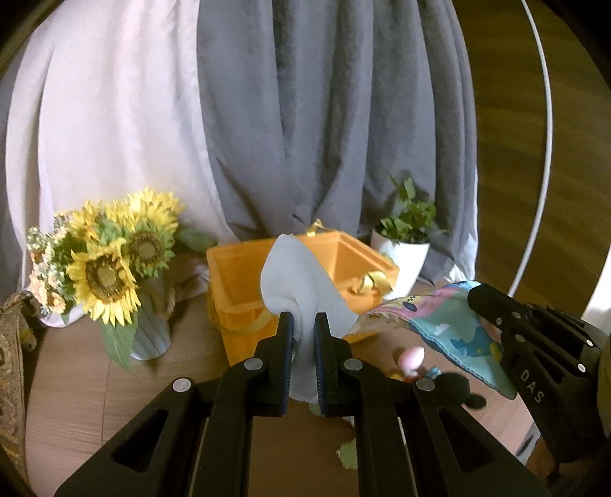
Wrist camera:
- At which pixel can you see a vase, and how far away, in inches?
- (151, 331), 11.8 in
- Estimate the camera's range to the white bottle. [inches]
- I don't see a white bottle.
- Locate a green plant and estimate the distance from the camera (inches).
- (404, 252), 17.8 in
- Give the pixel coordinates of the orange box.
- (236, 275)
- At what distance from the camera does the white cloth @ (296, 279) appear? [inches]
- about 5.3 in
